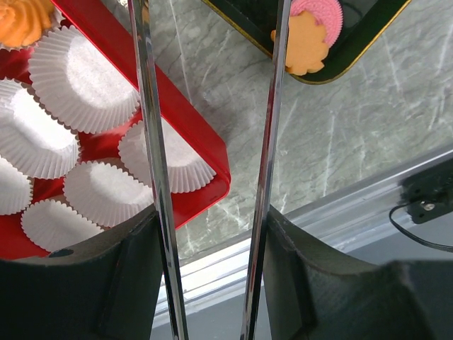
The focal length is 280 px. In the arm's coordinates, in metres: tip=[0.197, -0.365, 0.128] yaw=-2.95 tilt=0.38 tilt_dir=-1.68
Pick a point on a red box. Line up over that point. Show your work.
Red box: pixel (88, 14)
Spot straight below the gripper: (208, 155)
Gap right in the picture ≈ -0.068 m
Gap up in the picture ≈ 0.090 m
Picture right, in the arm's axes = (cos(yaw), sin(yaw)) = (cos(-2.95), sin(-2.95)) = (-0.982, -0.190)
Picture up, in the arm's axes = (-sin(yaw), cos(yaw)) = (0.190, -0.982)
Move = gap right × picture right + gap up × picture up = -0.068 × (-0.982, -0.190) + 0.090 × (0.190, -0.982) = (0.084, -0.075) m
Goal = tip + move = (0.197, -0.365) + (0.084, -0.075) = (0.281, -0.440) m
Length of the move = √(0.084² + (-0.075)²) = 0.113 m
Lined up already (within 0.02 m)? 0.113 ≥ 0.02, so no
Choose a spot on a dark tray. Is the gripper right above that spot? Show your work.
Dark tray: pixel (252, 17)
Spot straight below the gripper: (208, 155)
Gap right in the picture ≈ 0.037 m
Gap up in the picture ≈ 0.089 m
Picture right, in the arm's axes = (cos(yaw), sin(yaw)) = (cos(-2.95), sin(-2.95)) = (-0.982, -0.190)
Picture up, in the arm's axes = (-sin(yaw), cos(yaw)) = (0.190, -0.982)
Move = gap right × picture right + gap up × picture up = 0.037 × (-0.982, -0.190) + 0.089 × (0.190, -0.982) = (-0.019, -0.094) m
Goal = tip + move = (0.197, -0.365) + (-0.019, -0.094) = (0.178, -0.459) m
Length of the move = √((-0.019)² + (-0.094)²) = 0.096 m
Lined up (within 0.02 m)? 0.096 ≥ 0.02, so no
